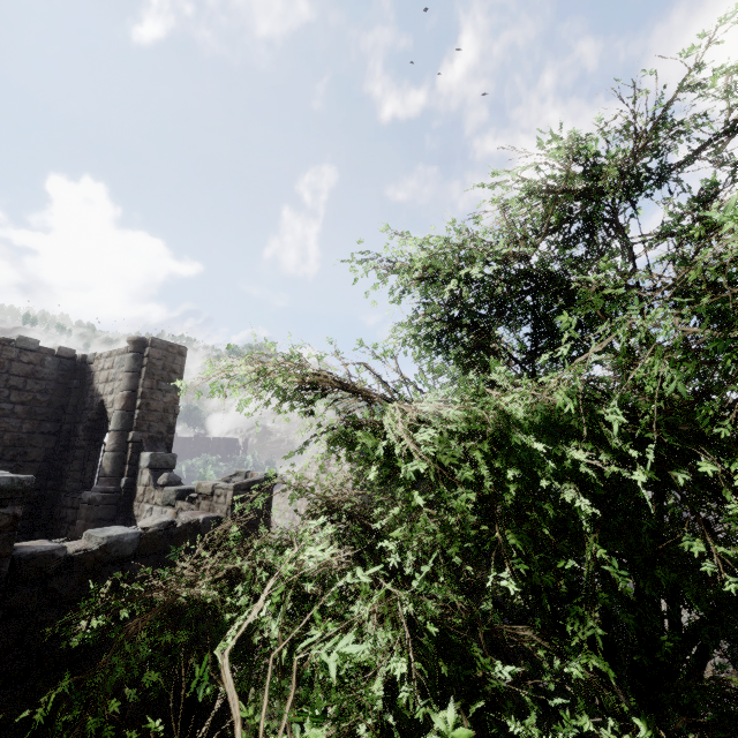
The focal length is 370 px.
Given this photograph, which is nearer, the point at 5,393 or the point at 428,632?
the point at 428,632

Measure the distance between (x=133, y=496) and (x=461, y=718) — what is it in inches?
429

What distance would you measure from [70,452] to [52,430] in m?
1.17

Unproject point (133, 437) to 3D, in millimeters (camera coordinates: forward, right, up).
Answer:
(11086, -7085, -2061)

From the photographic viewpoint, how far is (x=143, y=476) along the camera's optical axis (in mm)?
10789

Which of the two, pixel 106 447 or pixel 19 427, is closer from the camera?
pixel 106 447

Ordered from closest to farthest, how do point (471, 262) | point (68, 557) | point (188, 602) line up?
point (471, 262) → point (188, 602) → point (68, 557)

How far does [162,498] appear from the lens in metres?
10.1

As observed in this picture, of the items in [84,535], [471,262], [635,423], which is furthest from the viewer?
[84,535]

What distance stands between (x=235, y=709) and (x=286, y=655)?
113 inches

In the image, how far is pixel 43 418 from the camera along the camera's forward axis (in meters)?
13.3

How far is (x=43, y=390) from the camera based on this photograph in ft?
43.9

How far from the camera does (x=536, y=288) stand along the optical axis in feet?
13.1

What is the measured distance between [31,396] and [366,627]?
1519 cm

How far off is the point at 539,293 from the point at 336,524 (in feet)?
12.4

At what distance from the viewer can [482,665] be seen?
3510 mm

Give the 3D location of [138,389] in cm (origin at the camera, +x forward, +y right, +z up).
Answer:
(1154, -719, -63)

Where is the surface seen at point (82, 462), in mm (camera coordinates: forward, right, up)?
(13055, -10138, -3325)

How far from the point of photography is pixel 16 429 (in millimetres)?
12656

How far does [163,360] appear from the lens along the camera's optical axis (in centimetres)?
1212

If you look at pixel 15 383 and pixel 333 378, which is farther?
pixel 15 383

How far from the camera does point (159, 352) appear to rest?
1202 centimetres

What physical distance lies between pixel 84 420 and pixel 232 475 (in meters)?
7.63
